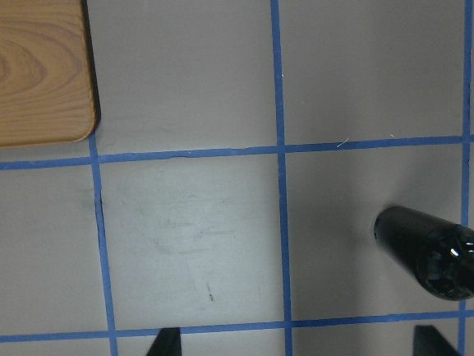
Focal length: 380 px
What is the projected distance from the fingertips to the bottle located at (x=448, y=256) along the approach direction?
17.4 centimeters

Align with the bottle located at (x=448, y=256): left or right?
right

